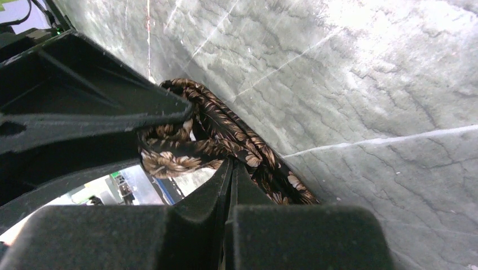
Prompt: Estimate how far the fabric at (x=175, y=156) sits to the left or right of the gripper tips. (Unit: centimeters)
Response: Maybe 3.1cm left.

